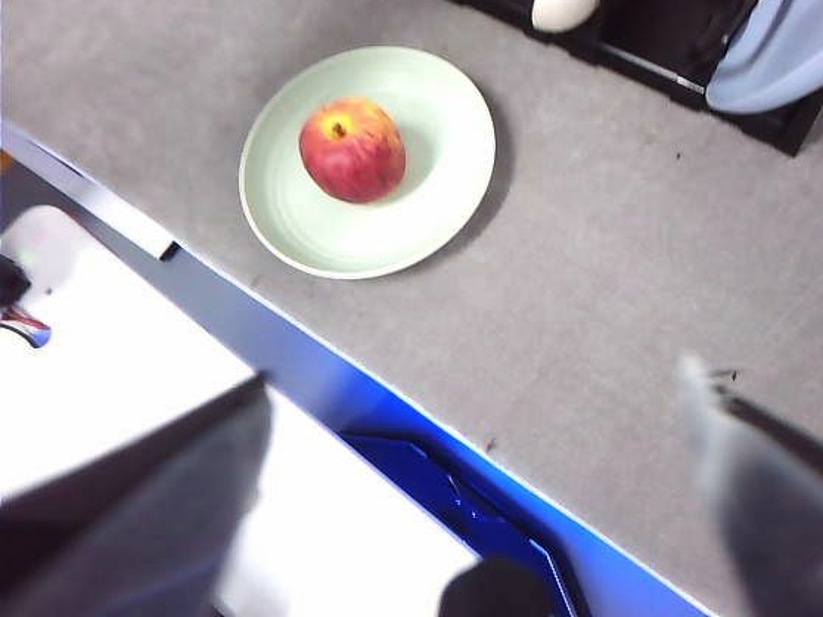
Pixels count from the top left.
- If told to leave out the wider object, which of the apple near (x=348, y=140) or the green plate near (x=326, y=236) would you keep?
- the apple
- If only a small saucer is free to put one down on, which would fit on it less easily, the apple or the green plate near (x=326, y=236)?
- the green plate
